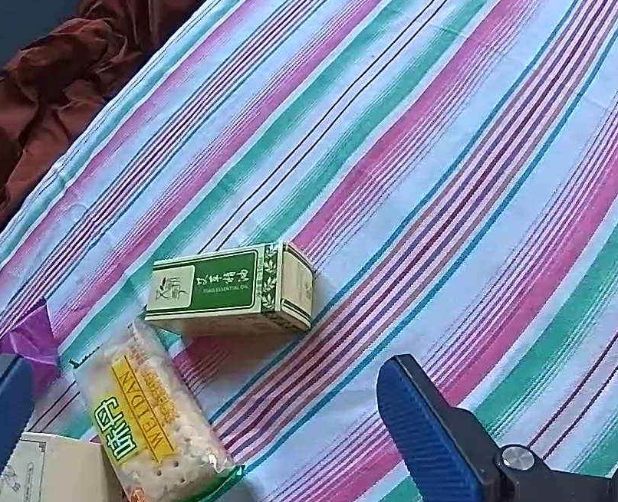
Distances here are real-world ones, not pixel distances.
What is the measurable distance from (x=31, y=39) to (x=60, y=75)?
1.074ft

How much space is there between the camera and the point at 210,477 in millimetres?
176

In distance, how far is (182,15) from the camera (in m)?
0.448

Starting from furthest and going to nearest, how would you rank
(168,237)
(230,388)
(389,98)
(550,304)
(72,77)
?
(72,77)
(168,237)
(389,98)
(230,388)
(550,304)

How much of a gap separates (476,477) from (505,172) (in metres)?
0.150

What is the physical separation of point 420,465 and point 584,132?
0.166m

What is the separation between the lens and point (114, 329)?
0.245 meters

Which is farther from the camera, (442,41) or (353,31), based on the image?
(353,31)

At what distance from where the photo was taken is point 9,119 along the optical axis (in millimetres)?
422

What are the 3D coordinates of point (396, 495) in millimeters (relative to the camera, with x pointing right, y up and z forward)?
(37, -90, 158)

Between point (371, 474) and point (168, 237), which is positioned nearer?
point (371, 474)

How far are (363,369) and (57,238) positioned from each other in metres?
0.236

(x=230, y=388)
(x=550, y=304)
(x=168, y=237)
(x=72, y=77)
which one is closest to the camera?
(x=550, y=304)

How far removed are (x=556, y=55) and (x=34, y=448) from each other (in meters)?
0.310

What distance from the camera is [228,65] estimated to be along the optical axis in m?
0.299

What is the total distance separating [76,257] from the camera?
11.22 inches

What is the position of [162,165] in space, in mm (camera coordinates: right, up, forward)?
(-92, 54, 284)

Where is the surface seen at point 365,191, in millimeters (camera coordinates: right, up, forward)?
(27, 27, 218)

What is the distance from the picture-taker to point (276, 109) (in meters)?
0.263

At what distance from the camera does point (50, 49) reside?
0.440 m

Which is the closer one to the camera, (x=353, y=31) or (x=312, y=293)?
(x=312, y=293)

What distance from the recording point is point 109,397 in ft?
0.667

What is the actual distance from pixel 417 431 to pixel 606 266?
117 millimetres
